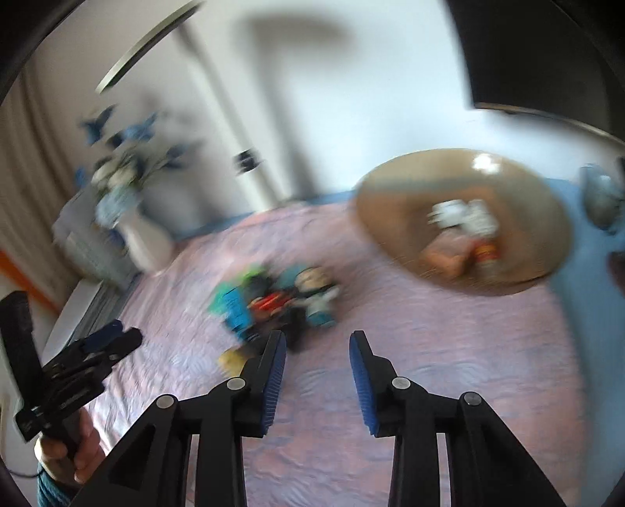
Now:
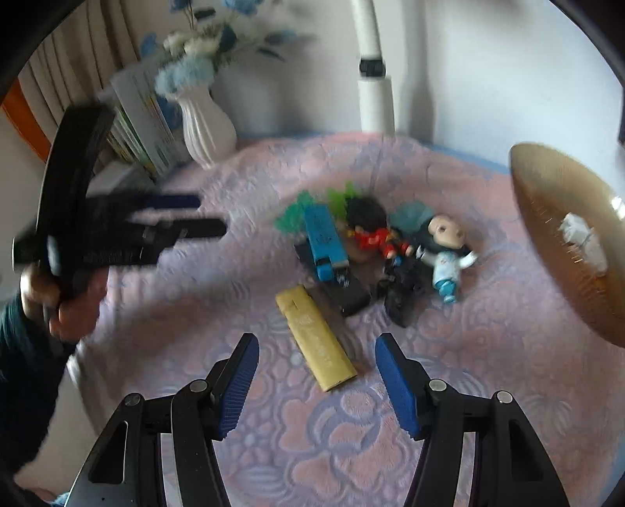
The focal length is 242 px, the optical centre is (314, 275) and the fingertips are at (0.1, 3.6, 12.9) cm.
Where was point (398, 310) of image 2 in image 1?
[292, 343]
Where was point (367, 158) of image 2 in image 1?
[262, 236]
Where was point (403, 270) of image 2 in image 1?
[289, 316]
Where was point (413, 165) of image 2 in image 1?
[293, 231]
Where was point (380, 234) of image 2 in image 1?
[269, 298]
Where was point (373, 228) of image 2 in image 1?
[264, 296]
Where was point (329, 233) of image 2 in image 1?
[241, 307]
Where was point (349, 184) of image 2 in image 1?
[249, 265]
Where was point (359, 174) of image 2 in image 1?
[257, 253]
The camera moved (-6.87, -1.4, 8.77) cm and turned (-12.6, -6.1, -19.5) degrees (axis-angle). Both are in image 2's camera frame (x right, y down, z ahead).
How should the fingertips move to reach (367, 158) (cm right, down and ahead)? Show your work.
In image 1: (262, 236)
Lens distortion: too large to triangulate
Depth ≈ 26.5 cm
Right of the camera ≈ 6.5 cm
Down from the camera ≈ -14.3 cm
Offset = (right, down, depth) − fingertips = (6.5, -14.3, 26.5) − (0.1, 3.6, 12.9) = (6.4, -17.9, 13.6) cm
Would the fingertips close on that exact spot? no
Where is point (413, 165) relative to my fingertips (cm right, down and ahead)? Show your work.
In image 1: (293, 231)
Lens distortion: too large to triangulate
Depth ≈ 24.7 cm
Right of the camera ≈ 11.7 cm
Down from the camera ≈ -13.0 cm
Offset = (right, down, depth) − fingertips = (11.7, -13.0, 24.7) − (0.1, 3.6, 12.9) = (11.6, -16.6, 11.8) cm
Would the fingertips close on that exact spot? no
